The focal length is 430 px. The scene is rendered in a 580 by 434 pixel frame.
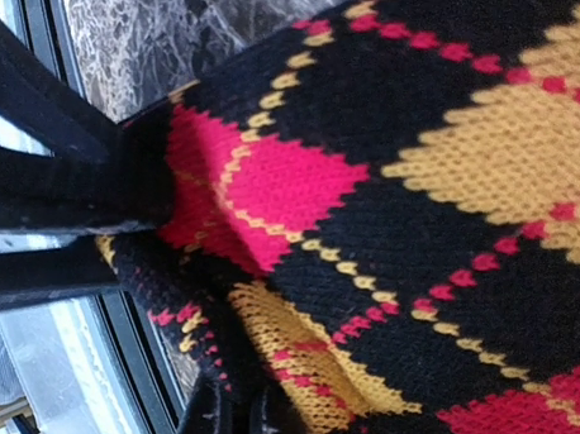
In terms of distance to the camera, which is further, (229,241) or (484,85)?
(229,241)

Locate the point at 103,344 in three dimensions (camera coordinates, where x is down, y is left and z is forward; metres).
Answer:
(0.057, 0.083, 0.175)

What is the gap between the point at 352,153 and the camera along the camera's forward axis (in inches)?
2.21

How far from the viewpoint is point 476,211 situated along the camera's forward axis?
0.156ft

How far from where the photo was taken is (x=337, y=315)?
67 mm

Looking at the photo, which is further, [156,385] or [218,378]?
[156,385]

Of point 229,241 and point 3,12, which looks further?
point 3,12

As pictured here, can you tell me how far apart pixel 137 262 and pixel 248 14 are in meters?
0.050

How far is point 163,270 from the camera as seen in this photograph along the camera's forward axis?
0.075 m

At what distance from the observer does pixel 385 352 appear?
62 mm

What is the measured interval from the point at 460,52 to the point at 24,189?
6.3 cm

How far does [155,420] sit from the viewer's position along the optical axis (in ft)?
0.522

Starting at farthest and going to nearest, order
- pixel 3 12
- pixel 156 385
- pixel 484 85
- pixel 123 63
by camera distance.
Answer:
pixel 3 12 → pixel 156 385 → pixel 123 63 → pixel 484 85

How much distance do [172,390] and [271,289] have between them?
86 millimetres

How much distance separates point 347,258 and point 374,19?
3.3 centimetres

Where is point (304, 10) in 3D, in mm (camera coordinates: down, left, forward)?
(-34, -3, 67)

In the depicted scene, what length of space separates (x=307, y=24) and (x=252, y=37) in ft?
0.080

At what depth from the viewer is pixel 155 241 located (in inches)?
3.10

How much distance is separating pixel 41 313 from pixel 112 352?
0.352ft

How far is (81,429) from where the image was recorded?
0.265 m

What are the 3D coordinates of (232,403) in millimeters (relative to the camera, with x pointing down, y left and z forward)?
(30, 9, 65)

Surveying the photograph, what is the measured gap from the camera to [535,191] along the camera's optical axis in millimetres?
42

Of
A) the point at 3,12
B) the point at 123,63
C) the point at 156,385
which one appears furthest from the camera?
the point at 3,12
